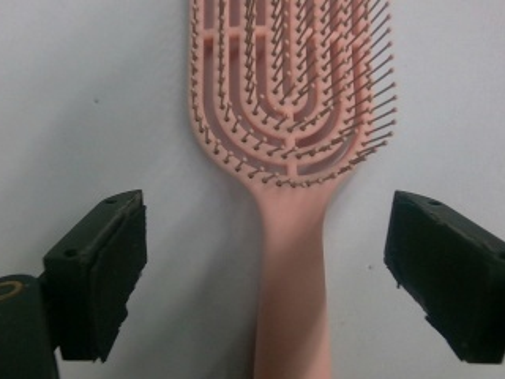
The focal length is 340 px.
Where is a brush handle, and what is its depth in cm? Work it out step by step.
Pixel: (294, 333)
Edges: (261, 286), (324, 286)
Apparent span = 324 − 261 = 63 px
Physical span ≈ 2.1 cm
Distance from the camera = focal length × physical span ÷ apparent span = 340 × 2.1 ÷ 63 = 11.3 cm
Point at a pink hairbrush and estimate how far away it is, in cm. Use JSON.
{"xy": [291, 98], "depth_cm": 12.6}
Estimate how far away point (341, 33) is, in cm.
13.3
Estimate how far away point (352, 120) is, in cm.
13.0
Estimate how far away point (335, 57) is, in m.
0.132
